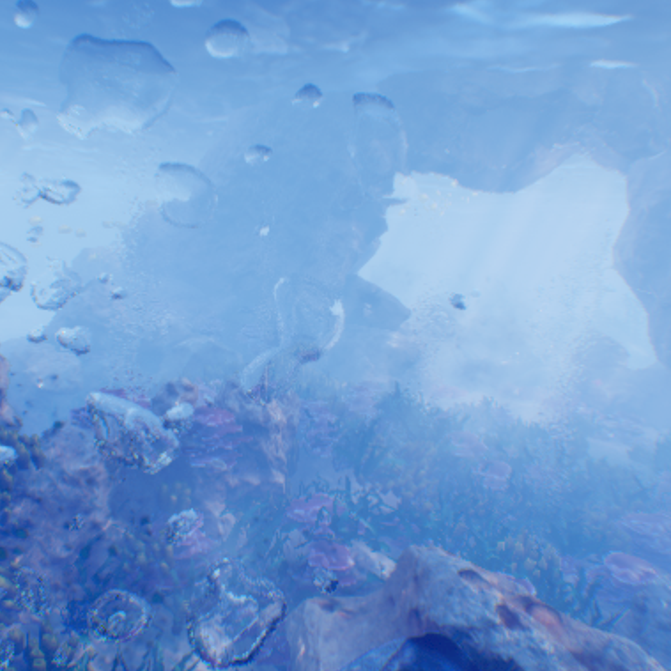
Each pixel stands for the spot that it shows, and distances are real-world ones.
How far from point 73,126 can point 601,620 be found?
100 ft

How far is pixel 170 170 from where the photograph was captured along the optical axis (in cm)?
4270

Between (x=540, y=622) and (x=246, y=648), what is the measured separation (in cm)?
442

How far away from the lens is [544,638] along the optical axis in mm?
6697

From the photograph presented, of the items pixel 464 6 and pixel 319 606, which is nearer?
pixel 319 606

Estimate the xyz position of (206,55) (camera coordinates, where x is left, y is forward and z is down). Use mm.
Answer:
(4434, 18359, -9461)

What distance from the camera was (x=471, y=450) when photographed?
15448mm

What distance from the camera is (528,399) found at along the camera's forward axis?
30718 millimetres

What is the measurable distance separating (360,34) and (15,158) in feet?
107

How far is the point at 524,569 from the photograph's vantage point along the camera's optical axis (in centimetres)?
1115

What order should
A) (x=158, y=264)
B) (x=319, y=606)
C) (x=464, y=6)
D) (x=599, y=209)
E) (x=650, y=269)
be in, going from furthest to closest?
(x=599, y=209) > (x=158, y=264) > (x=650, y=269) > (x=464, y=6) > (x=319, y=606)

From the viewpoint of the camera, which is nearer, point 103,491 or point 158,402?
point 103,491

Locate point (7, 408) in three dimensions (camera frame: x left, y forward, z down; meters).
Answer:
(6.40, 10.45, 1.40)

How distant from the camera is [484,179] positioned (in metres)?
25.5

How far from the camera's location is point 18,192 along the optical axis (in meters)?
59.5

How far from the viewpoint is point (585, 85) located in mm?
19417

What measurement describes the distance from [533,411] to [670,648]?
17.0m

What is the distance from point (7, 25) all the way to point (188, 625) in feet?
56.9

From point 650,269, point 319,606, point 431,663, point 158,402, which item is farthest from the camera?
point 650,269

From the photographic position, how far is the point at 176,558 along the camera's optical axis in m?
9.33

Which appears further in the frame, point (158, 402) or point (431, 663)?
point (158, 402)

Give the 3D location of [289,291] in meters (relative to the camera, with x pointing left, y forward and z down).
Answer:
(2.09, 23.99, -1.93)

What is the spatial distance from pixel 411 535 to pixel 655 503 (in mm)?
7421
